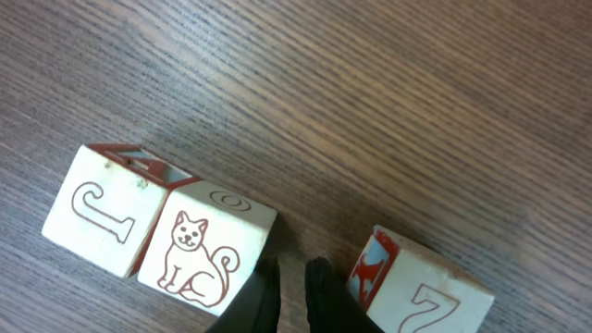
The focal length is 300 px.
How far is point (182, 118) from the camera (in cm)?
11.3
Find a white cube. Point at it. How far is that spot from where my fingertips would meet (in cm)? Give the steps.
Where the fingertips would meet: at (293, 273), depth ≈ 9.5 cm
White cube: at (215, 223), depth ≈ 8.4 cm
Forward = object depth - fingertip depth = 8.4 - 9.5 = -1.1 cm
Right of the fingertips ≈ -2.2 cm
Down from the fingertips ≈ -1.8 cm
Straight-line distance = √(forward² + right² + down²) = √((-1.1)² + (-2.2)² + (-1.8)²) = 3.0 cm
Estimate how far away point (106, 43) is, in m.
0.11
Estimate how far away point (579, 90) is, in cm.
10.7
